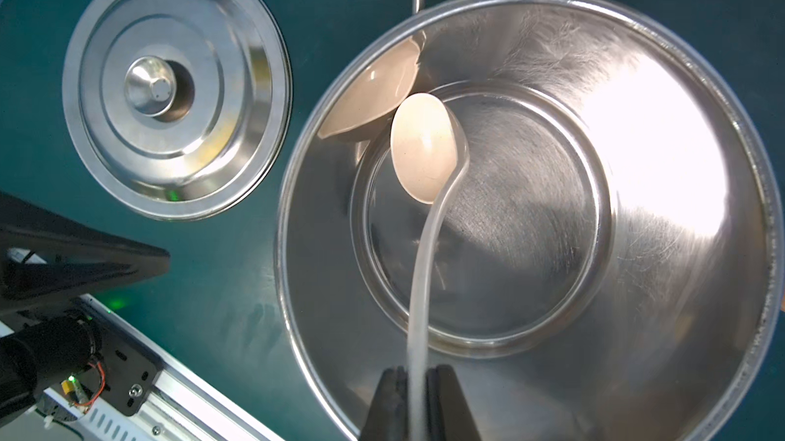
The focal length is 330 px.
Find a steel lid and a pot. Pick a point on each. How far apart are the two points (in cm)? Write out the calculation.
Steel lid: at (177, 70), depth ≈ 34.1 cm
Pot: at (609, 258), depth ≈ 32.2 cm
Gap in the image plane ≈ 47.1 cm
Depth gap = 34.1 - 32.2 = 1.9 cm
Total distance = √(gap in the image plane² + depth gap²) = √(47.1² + 1.9²) = 47.1 cm
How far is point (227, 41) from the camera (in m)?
0.34
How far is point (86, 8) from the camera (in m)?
0.37
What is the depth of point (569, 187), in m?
0.33
